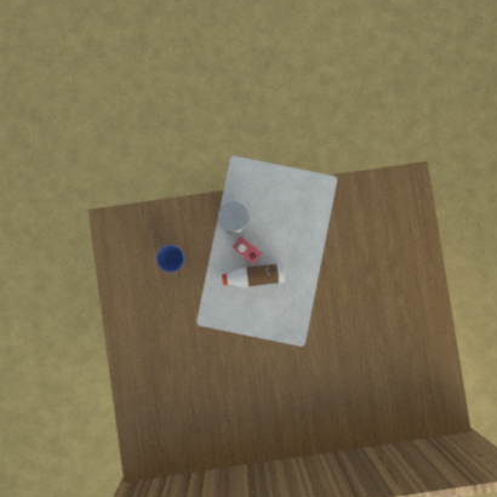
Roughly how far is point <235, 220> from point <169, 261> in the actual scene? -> about 22.7 centimeters
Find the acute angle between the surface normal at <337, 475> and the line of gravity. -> about 90 deg
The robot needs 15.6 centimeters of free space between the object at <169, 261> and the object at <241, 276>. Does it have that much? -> no
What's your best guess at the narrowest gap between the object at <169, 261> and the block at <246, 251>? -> about 12.1 centimeters
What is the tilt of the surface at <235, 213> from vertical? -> about 90 deg
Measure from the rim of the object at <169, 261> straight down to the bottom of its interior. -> about 6.8 centimeters
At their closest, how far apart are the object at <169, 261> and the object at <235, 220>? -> about 11.3 centimeters
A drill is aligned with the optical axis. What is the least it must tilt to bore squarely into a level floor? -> about 2 deg
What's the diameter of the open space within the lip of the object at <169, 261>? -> about 6.4 centimeters
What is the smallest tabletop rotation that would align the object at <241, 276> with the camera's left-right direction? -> about 7 deg
